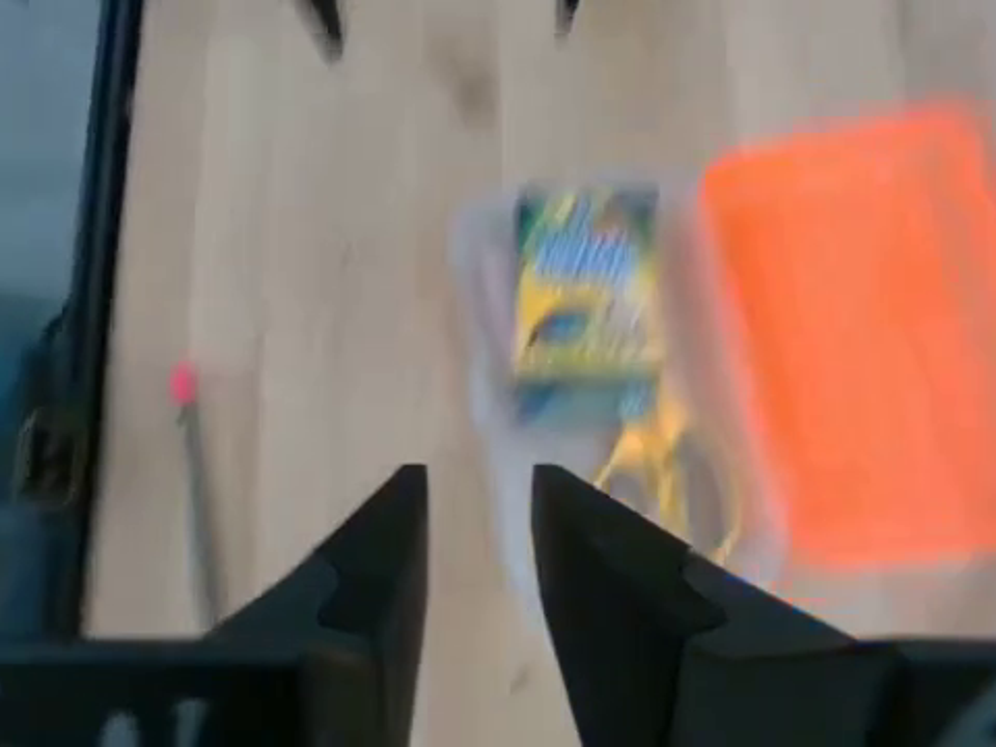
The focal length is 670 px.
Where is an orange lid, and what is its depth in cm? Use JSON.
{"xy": [905, 349], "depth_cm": 35.5}
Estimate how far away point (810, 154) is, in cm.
38.1
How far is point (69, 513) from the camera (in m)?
0.386
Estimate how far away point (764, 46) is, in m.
0.398
